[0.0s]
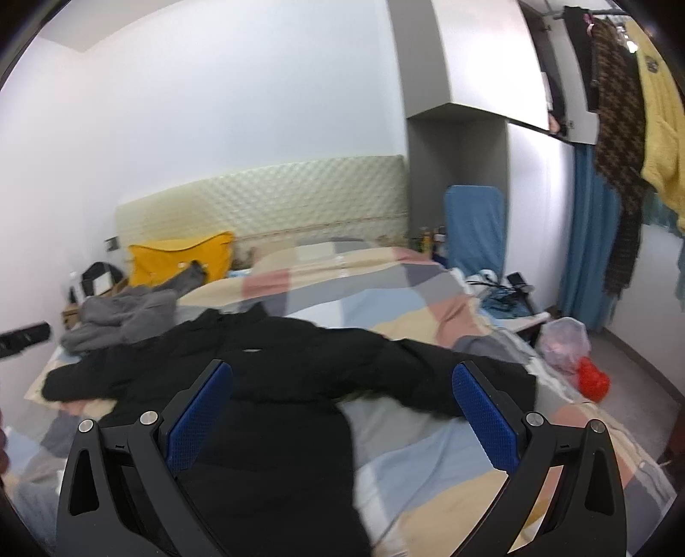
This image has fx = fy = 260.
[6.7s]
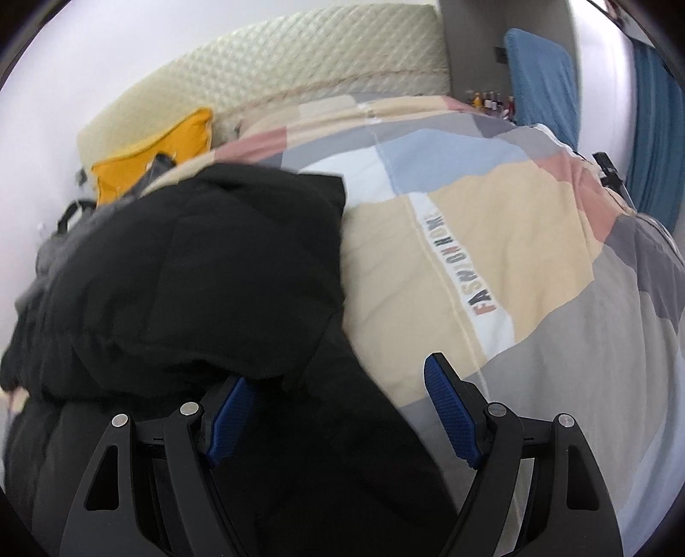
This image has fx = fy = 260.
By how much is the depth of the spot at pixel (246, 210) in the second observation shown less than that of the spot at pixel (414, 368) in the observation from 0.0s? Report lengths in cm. 31 centimetres
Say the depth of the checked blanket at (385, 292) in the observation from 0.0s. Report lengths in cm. 86 centimetres
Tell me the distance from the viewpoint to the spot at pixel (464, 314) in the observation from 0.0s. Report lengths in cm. 69 centimetres
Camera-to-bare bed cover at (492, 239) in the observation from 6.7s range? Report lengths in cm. 22 centimetres
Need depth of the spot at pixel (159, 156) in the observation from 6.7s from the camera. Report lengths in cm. 63 centimetres
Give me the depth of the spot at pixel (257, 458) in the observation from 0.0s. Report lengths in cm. 32 centimetres
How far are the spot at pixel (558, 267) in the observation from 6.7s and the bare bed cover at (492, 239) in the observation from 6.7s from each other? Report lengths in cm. 7 centimetres
